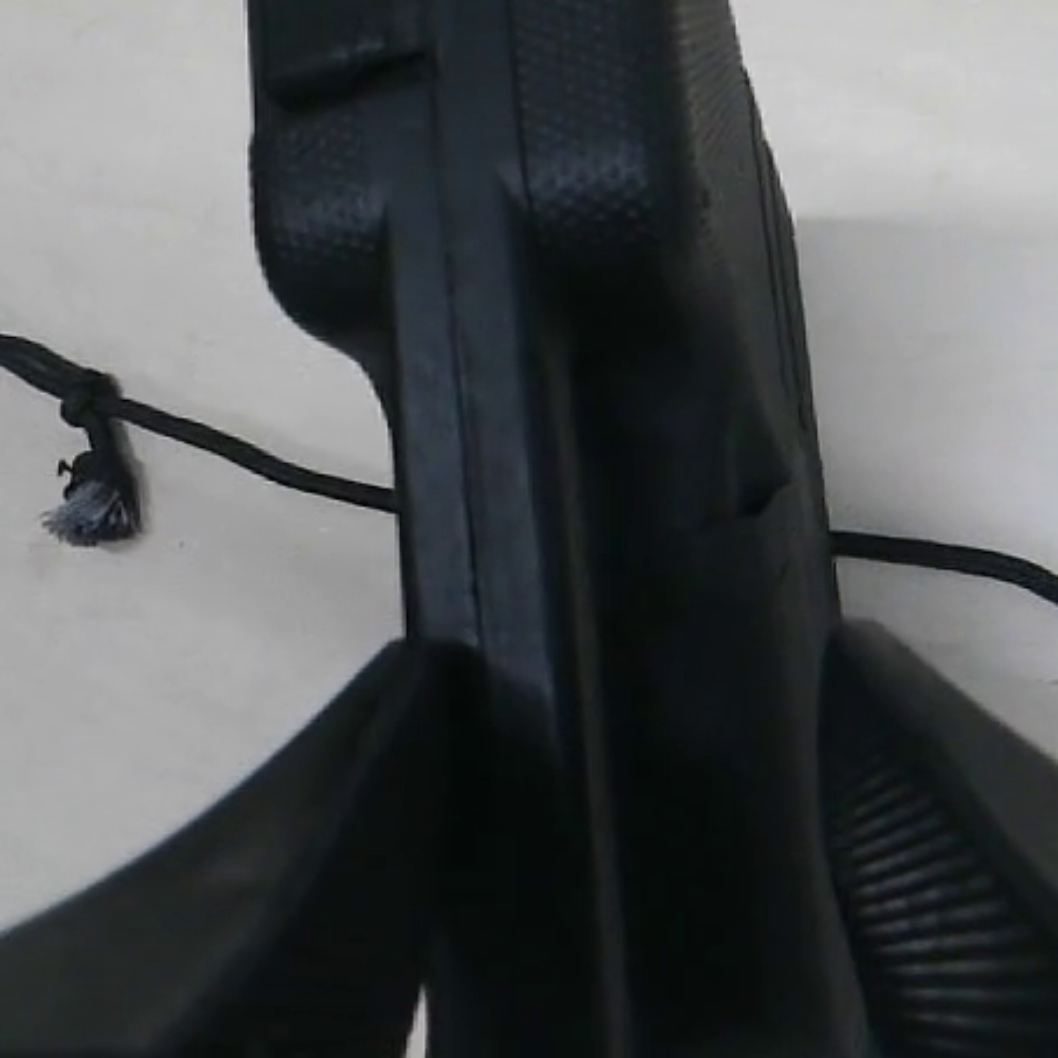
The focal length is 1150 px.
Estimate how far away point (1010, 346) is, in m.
0.30
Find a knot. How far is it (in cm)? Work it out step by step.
Location: (89, 391)
Endpoints: (68, 422), (106, 374)
Size in the image = sqrt((106 - 68)^2 + (422 - 374)^2) = 61 px
Physical size: about 2.1 cm
Distance = focal length * physical size / size in the image = 1150 * 2.1 / 61 = 39.6 cm
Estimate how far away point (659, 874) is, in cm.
12.2
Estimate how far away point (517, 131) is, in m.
0.11
